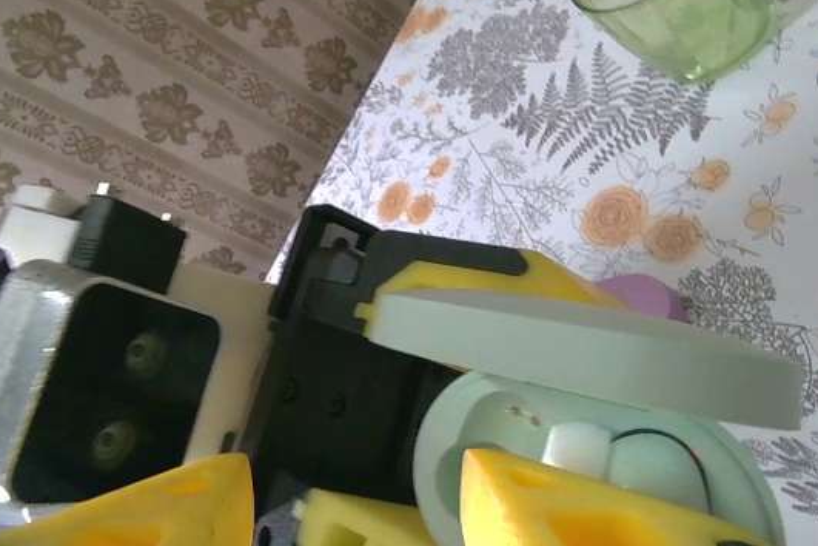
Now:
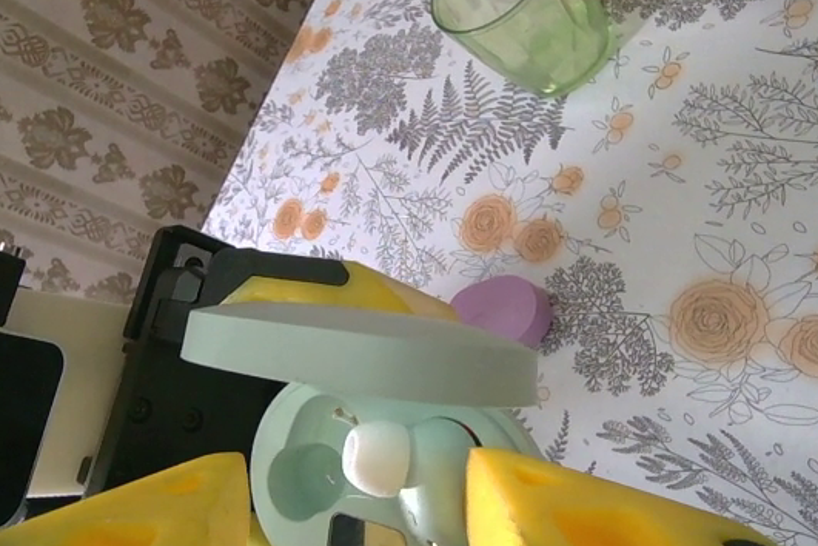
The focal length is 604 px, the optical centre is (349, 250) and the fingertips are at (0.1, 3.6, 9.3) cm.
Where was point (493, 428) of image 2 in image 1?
[714, 443]
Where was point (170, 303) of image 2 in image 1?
[323, 283]
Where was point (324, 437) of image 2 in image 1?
[497, 438]
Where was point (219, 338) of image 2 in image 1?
[418, 322]
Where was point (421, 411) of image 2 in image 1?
[620, 417]
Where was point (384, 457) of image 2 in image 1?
[582, 462]
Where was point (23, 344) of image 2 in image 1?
[188, 317]
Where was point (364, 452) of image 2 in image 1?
[562, 456]
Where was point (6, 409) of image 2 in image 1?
[170, 380]
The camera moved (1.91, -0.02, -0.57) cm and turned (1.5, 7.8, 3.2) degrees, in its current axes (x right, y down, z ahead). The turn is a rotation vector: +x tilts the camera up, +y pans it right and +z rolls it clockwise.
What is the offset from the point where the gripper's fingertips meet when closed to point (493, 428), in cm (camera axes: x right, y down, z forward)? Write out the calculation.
In image 1: (714, 443)
Lens distortion: small
With the camera's turn undone = (714, 443) rotated by (-1.5, -7.8, -3.2) degrees = (622, 429)
Parallax in x = 622 - 493 = 129 px
Pixels from centre = 622 - 349 = 273 px
Depth = (focal length · move right - pixels from centre · move ahead) / parallax = (604 · 1.91 - 273 · (-0.57)) / 129 = (1153.64 - (-155.61)) / 129 = 1309.25 / 129 = 10.1 cm
Right of the camera = (x - centre x) · depth / focal length = (493 - 349) · 10.1 / 604 = 2.4 cm
Down from the camera = (y - centre y) · depth / focal length = (428 - 250) · 10.1 / 604 = 3.0 cm
From the fingertips = (right, down, depth) - fingertips = (2.4, 3.0, 10.1) - (0.1, 3.6, 9.3) = (2.3, -0.6, 0.8) cm
Between the fingers? maybe
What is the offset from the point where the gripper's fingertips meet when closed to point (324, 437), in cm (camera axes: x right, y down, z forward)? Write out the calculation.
In image 1: (497, 438)
Lens distortion: small
With the camera's turn undone = (497, 438) rotated by (-1.5, -7.8, -3.2) degrees = (423, 444)
Parallax in x = 423 - 324 = 99 px
Pixels from centre = 423 - 349 = 74 px
Depth = (focal length · move right - pixels from centre · move ahead) / parallax = (604 · 1.91 - 74 · (-0.57)) / 99 = (1153.64 - (-42.18)) / 99 = 1195.82 / 99 = 12.1 cm
Right of the camera = (x - centre x) · depth / focal length = (324 - 349) · 12.1 / 604 = -0.5 cm
Down from the camera = (y - centre y) · depth / focal length = (437 - 250) · 12.1 / 604 = 3.7 cm
From the fingertips = (right, down, depth) - fingertips = (-0.5, 3.7, 12.1) - (0.1, 3.6, 9.3) = (-0.6, 0.1, 2.8) cm
Between the fingers? no
